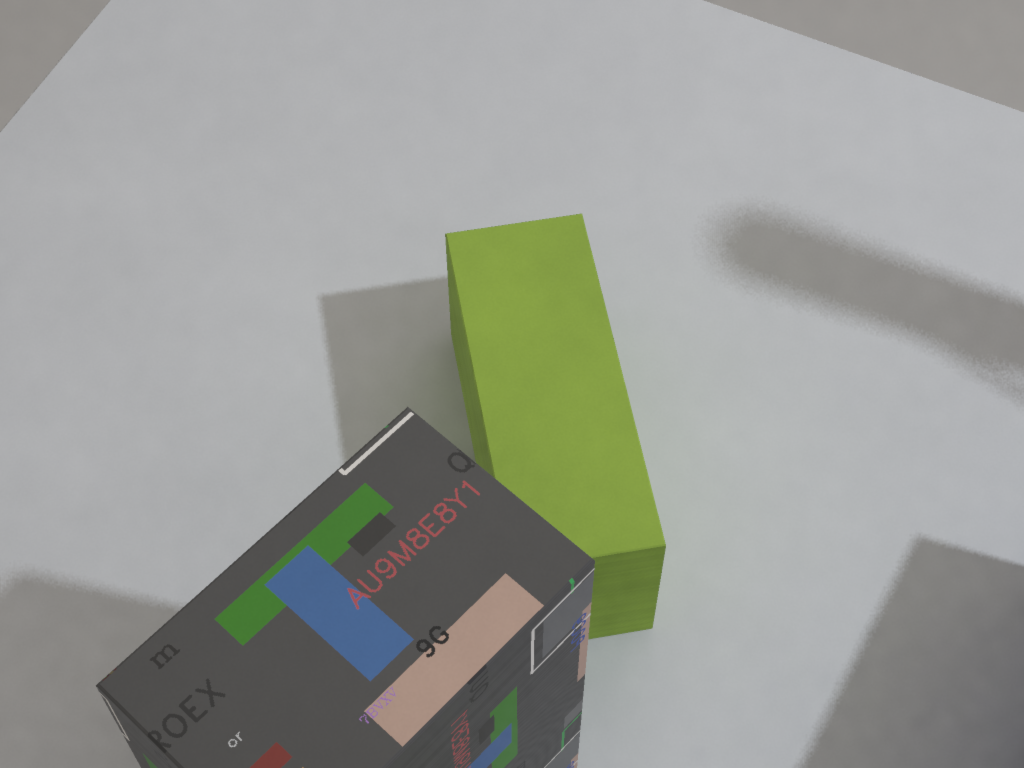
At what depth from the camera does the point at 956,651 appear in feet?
1.854

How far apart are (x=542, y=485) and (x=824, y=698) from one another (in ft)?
0.391

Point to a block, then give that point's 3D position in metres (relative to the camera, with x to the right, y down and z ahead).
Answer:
(556, 403), at (0.014, 0.006, 0.543)

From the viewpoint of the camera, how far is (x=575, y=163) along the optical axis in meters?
0.672

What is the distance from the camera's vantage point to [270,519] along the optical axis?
591 mm

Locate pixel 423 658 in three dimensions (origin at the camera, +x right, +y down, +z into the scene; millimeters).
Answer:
(-20, 62, 389)

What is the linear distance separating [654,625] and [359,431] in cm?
12.5

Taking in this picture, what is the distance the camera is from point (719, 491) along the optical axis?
59.6 centimetres

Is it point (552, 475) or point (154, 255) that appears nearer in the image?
point (552, 475)

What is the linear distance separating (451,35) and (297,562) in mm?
358

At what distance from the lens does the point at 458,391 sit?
2.028 ft

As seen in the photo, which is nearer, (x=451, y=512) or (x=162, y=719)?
(x=162, y=719)

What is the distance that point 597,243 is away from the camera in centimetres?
65.2

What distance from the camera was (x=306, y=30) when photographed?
709 mm

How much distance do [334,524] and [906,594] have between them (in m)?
0.245

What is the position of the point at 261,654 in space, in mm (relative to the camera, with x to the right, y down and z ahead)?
(-56, 61, 390)

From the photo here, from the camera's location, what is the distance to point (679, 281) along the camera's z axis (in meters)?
0.643
